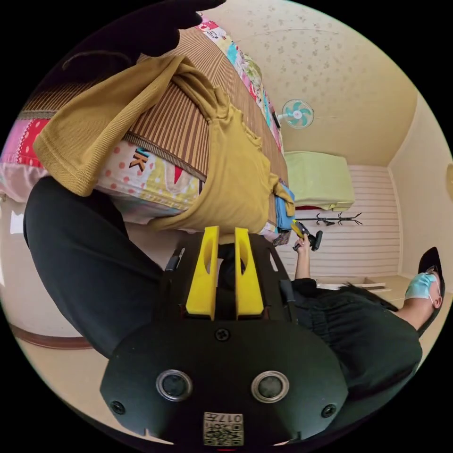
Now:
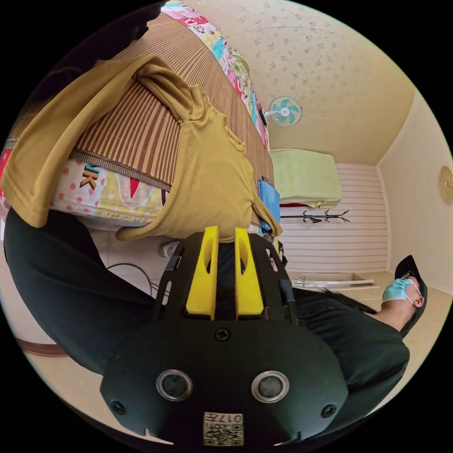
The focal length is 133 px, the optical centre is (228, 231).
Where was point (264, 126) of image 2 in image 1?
[278, 129]
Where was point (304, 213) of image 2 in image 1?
[317, 216]
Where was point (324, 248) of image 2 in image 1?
[337, 251]
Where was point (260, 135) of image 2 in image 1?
[274, 138]
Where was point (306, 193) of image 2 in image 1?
[319, 196]
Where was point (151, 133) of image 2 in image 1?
[190, 129]
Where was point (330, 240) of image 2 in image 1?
[343, 243]
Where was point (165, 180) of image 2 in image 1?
[203, 171]
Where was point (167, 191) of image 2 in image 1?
[203, 181]
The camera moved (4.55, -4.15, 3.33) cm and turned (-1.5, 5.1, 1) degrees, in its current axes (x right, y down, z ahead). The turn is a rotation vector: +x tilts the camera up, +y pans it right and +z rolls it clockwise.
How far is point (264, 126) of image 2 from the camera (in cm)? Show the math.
Same point in image 1: (278, 129)
Lens distortion: too large to triangulate
Depth by eye ≈ 147.9 cm
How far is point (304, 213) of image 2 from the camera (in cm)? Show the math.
Same point in image 1: (317, 216)
Lens distortion: too large to triangulate
Depth by eye ≈ 265.6 cm
